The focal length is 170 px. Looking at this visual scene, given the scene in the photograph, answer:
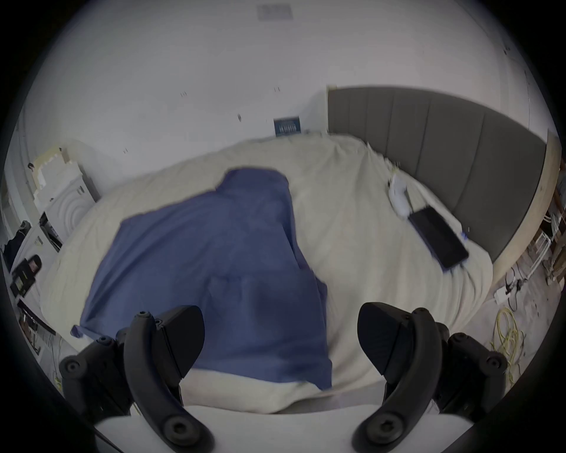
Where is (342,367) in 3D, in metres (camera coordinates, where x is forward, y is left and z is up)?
(0.154, -0.074, -0.178)

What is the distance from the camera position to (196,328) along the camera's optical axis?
78 mm

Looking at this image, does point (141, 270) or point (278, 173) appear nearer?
point (141, 270)

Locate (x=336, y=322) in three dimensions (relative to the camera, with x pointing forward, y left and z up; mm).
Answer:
(200, -73, -131)

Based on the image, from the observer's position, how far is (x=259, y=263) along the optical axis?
0.278 metres

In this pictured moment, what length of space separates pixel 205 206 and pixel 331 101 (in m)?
0.923

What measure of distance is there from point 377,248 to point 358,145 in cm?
50.5

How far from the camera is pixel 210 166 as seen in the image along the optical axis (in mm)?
692

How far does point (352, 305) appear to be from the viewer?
212mm

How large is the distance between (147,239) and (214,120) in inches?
36.56

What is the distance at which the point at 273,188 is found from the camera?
1.396 ft

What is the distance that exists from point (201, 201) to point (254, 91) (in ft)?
2.889

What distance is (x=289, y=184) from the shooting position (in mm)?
458

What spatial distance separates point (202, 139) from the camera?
0.979m

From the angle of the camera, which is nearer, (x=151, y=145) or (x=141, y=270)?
(x=141, y=270)

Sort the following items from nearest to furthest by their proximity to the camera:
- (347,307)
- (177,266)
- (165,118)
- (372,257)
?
(347,307)
(372,257)
(177,266)
(165,118)

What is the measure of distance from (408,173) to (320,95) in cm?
89.4

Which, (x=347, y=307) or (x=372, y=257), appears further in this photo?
(x=372, y=257)

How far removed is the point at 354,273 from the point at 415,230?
18.6cm

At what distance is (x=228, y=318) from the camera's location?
21.4 centimetres

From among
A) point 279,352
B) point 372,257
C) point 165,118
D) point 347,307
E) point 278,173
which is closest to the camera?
point 279,352

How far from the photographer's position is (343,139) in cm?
66.0

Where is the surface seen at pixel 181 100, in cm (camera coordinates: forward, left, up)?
(75.9, 66.9, 83.6)
